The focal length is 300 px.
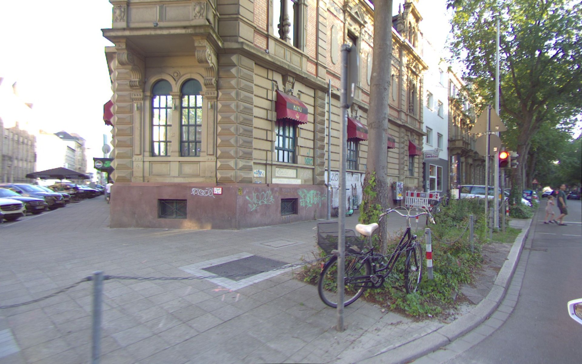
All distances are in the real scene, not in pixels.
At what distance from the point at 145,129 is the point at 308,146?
220 inches

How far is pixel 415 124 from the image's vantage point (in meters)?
21.1

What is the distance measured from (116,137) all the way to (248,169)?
3.98 m

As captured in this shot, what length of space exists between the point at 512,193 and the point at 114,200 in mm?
19380

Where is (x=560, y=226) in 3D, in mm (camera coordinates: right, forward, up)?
(10817, 12089, -1643)

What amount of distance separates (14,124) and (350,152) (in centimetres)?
8471

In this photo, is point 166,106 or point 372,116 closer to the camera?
point 372,116

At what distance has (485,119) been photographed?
786 centimetres

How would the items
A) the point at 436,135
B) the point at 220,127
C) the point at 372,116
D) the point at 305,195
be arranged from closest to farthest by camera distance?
the point at 372,116 < the point at 220,127 < the point at 305,195 < the point at 436,135

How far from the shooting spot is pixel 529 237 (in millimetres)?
9833

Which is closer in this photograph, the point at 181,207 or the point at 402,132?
the point at 181,207

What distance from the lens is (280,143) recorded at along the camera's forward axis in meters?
10.4

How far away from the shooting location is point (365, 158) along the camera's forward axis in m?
4.68

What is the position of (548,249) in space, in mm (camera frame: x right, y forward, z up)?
(6659, 7777, -1639)

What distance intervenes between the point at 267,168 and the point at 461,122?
107ft

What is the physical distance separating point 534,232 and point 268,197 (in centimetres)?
969

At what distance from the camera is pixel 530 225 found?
501 inches

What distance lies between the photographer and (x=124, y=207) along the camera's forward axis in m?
8.79

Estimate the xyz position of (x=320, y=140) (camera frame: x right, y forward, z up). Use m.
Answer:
(1.11, 11.96, 1.67)

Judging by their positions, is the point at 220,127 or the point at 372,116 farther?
the point at 220,127

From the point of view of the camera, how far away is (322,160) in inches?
469

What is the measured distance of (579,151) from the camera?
5407 cm

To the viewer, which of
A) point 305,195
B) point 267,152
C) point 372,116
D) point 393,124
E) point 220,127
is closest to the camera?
point 372,116
